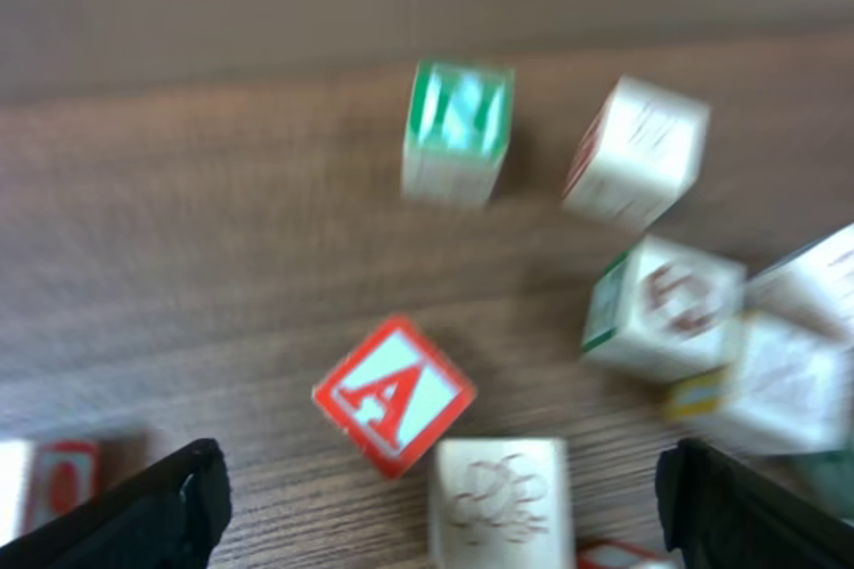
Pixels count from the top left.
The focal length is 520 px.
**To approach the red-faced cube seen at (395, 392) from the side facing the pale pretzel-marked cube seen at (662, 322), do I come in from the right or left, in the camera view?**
Right

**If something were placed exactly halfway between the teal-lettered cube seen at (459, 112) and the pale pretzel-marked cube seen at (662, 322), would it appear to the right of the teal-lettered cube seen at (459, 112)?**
Yes

